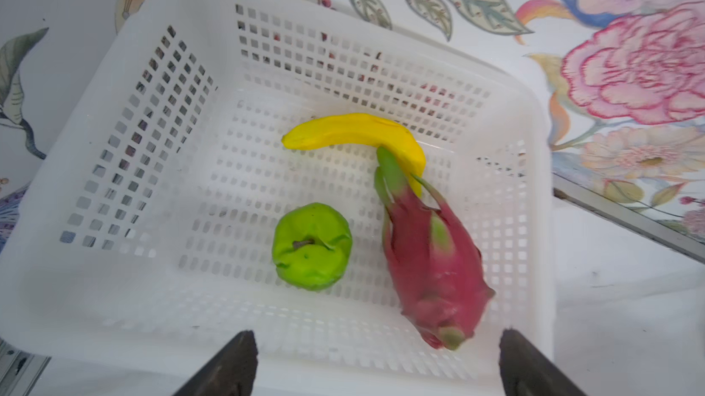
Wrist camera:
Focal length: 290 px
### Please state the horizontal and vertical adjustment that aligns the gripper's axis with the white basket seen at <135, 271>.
0.189 meters left, 0.067 meters down.

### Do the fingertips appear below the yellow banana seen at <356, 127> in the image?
Yes.

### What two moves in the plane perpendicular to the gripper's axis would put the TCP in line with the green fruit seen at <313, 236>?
0.052 meters left, 0.046 meters down.

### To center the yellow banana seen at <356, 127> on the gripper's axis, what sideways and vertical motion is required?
0.024 meters left, 0.005 meters up.

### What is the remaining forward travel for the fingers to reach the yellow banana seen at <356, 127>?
Roughly 0.228 meters.

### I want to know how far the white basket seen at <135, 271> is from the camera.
Roughly 0.221 meters.

